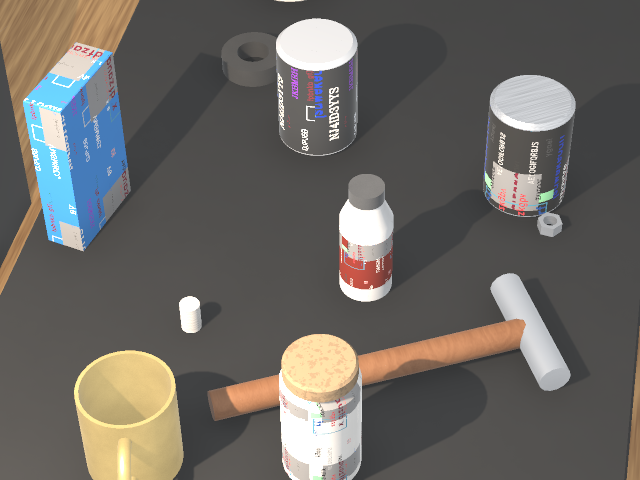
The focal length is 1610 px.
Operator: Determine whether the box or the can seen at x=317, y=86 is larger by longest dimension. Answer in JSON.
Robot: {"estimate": "box"}
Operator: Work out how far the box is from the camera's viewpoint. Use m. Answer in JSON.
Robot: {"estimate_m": 1.35}
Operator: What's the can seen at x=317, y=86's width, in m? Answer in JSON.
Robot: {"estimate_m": 0.07}
